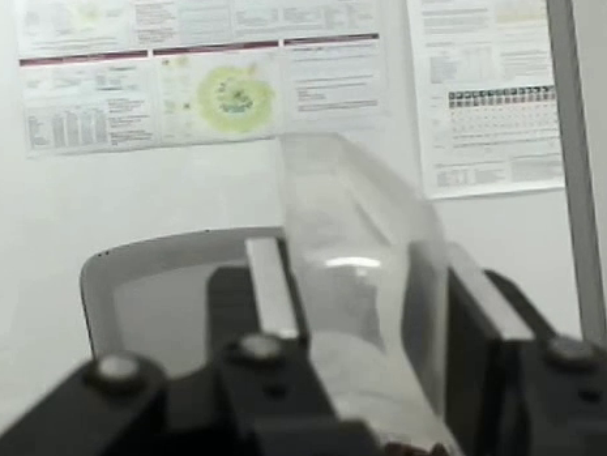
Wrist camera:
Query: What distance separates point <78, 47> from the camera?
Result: Roughly 261.6 centimetres.
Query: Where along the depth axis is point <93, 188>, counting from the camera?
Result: 263.3 centimetres, roughly.
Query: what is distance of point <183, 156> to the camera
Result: Roughly 272.1 centimetres.
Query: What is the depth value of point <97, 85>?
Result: About 263.2 centimetres from the camera.
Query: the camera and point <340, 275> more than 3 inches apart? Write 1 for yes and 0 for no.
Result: 1
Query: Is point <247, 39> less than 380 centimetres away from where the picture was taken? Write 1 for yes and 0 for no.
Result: 1
